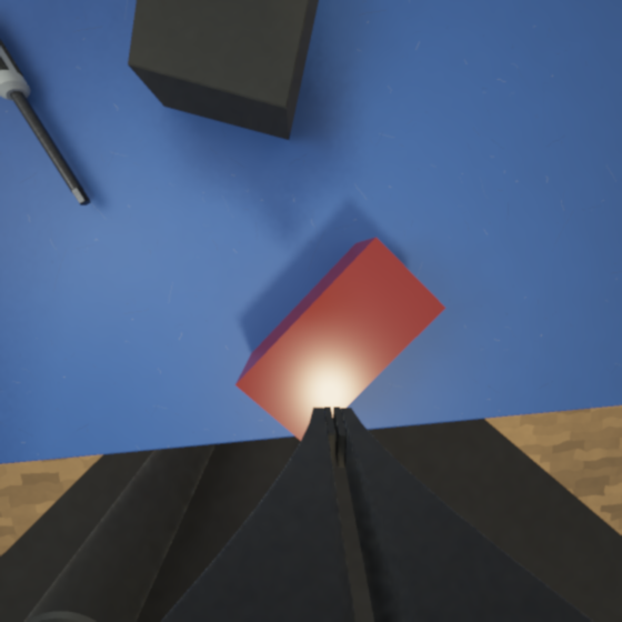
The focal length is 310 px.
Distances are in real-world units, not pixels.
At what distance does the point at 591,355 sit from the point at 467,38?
0.881ft

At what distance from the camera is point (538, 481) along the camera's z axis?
522 millimetres

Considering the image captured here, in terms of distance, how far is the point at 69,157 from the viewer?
22.5 cm

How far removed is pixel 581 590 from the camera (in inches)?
14.01

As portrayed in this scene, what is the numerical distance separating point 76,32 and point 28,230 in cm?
14.0

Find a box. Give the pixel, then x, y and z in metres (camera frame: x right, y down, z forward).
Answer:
[224, 58], at (-0.048, -0.141, 0.175)

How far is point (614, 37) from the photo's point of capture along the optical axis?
0.227 metres

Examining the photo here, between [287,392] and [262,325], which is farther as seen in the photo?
[262,325]

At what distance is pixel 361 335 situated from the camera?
188mm

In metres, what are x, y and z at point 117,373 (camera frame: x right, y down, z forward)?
(-0.156, 0.051, 0.252)

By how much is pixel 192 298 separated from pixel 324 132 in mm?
159

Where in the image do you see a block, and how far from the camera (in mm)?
[339,337], 188 mm

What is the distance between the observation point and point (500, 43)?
0.225m

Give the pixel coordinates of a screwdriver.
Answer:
(20, 94)

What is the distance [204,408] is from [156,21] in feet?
0.835

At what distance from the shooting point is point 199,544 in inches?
17.86

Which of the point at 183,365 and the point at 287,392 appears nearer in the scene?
the point at 287,392

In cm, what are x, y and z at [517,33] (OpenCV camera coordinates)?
(14.8, -19.9, 22.4)

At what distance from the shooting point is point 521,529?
43.8 centimetres
